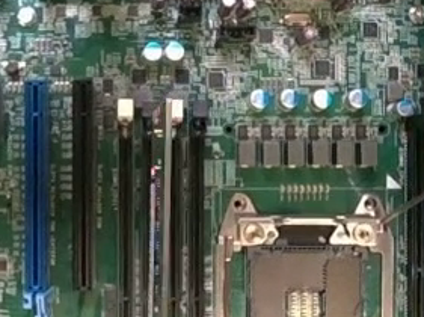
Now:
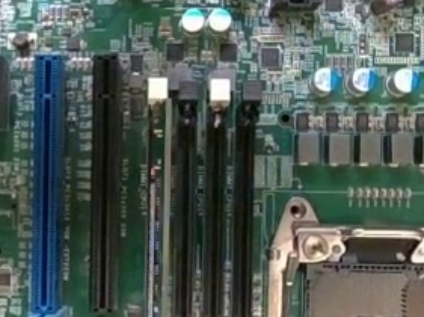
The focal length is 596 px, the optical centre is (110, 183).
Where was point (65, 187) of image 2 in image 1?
[51, 189]
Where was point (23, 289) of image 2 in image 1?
[17, 273]
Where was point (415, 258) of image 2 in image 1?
[333, 241]
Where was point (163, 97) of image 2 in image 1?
[130, 114]
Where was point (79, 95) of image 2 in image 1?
[61, 113]
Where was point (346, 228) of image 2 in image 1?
[278, 217]
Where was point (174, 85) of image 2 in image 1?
[138, 104]
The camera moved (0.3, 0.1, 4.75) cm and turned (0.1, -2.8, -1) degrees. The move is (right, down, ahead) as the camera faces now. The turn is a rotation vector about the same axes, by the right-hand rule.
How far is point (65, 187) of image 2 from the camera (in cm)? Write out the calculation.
In image 1: (51, 189)
Lens distortion: small
With the camera's turn undone = (51, 189) rotated by (-0.1, 2.8, 1) degrees = (80, 189)
Disparity in x = 80 − 65 = 15 px
Pixels from centre = 80 − 110 = -30 px
Depth = (focal length × move right − pixels from centre × move ahead) ÷ disparity = (596 × 0.3 − (-30) × 4.75) ÷ 15 = (178.8 − (-142.5)) ÷ 15 = 321.3 ÷ 15 = 21.4 cm
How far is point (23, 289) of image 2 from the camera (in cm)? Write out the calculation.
In image 1: (17, 273)
Lens distortion: small
With the camera's turn undone = (17, 273) rotated by (-0.1, 2.8, 1) degrees = (45, 272)
Disparity in x = 45 − 23 = 22 px
Pixels from centre = 45 − 110 = -65 px
Depth = (focal length × move right − pixels from centre × move ahead) ÷ disparity = (596 × 0.3 − (-65) × 4.75) ÷ 22 = (178.8 − (-308.75)) ÷ 22 = 487.55 ÷ 22 = 22.2 cm
